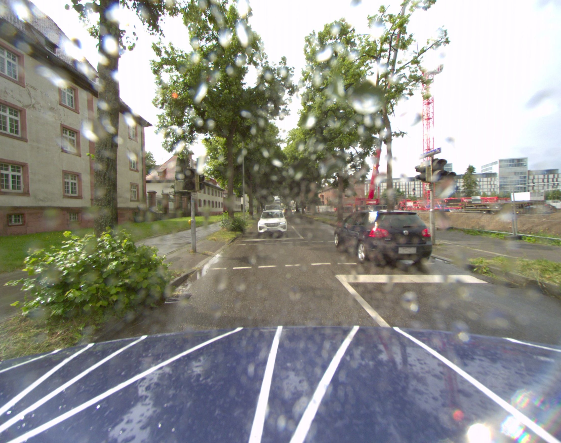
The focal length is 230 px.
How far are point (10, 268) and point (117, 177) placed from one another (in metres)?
18.8

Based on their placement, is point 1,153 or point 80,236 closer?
point 80,236

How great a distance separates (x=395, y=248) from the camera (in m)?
4.82

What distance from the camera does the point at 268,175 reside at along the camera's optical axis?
130 feet

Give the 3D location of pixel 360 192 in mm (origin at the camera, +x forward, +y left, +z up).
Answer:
(79194, -28279, 10395)

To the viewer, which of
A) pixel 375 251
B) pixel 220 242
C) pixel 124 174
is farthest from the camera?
pixel 124 174

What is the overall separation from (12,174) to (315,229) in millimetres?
18959

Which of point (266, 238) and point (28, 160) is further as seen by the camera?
point (28, 160)

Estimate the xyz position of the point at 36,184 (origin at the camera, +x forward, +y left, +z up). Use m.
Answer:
(14.26, 15.49, 2.37)

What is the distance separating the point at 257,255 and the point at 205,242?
3.91 m

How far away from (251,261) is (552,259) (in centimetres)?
828

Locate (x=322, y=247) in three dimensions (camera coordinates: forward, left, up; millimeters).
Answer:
(9470, -1733, -1068)

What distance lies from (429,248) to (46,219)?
21.1 meters

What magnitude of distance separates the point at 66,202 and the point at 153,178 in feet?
95.8

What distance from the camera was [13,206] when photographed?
514 inches

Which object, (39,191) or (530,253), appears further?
(39,191)

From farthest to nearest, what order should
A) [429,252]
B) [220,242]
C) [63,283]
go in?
1. [220,242]
2. [429,252]
3. [63,283]

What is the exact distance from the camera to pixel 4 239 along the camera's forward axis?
11.0 metres

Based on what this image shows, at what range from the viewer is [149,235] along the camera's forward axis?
506 inches

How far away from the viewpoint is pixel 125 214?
2273 centimetres

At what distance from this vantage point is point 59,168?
15780mm

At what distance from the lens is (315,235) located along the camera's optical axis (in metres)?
13.5

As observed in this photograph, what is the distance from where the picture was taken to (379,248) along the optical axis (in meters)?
5.09
